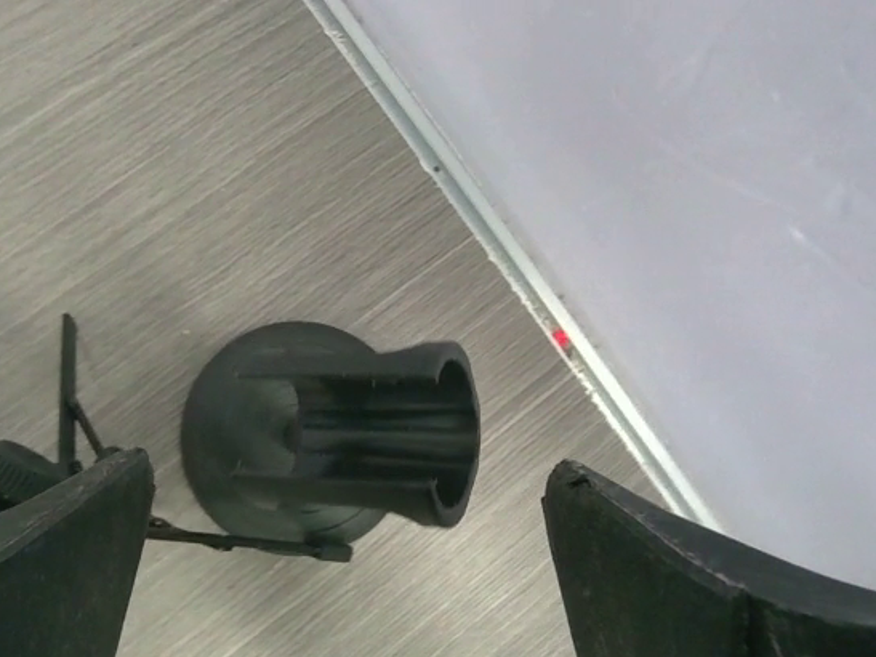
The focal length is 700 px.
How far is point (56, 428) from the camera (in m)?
0.327
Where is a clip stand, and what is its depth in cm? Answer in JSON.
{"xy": [330, 427], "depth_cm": 16.8}
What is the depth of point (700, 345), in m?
0.325
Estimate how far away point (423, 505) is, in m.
0.146
